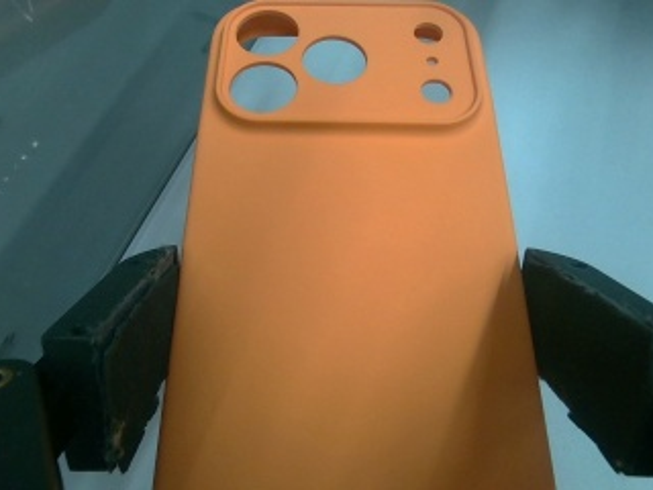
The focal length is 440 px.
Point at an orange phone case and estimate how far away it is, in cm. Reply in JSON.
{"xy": [354, 382], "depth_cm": 7.8}
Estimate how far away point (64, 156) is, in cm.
18.2
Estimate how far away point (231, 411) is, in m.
0.08
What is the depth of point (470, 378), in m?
0.08
